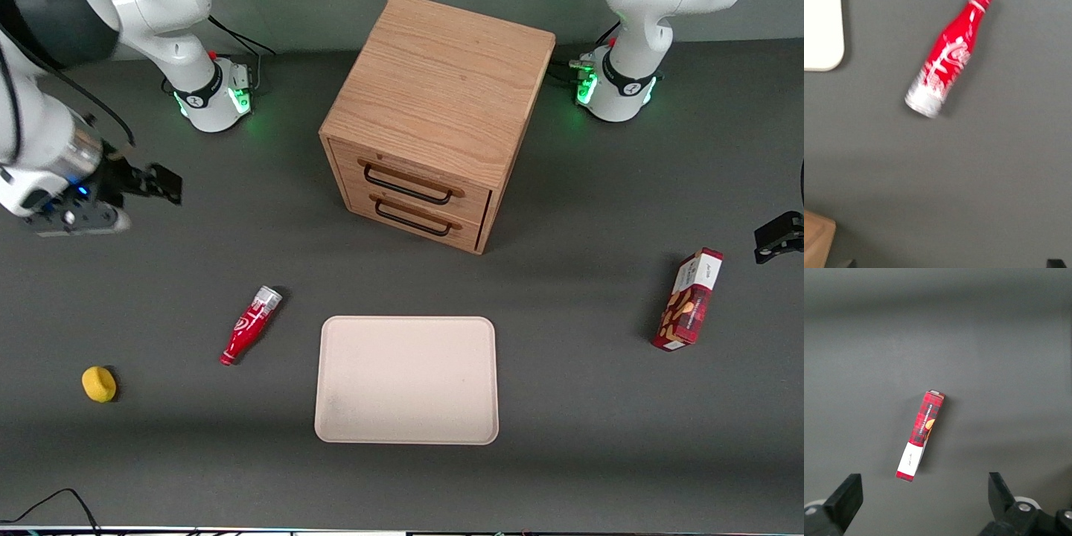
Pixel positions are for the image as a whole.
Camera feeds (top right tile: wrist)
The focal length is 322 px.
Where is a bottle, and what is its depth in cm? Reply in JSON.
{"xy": [949, 55], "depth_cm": 44.3}
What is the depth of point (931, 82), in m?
0.453
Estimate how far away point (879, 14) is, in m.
0.472
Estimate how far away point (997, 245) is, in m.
0.580
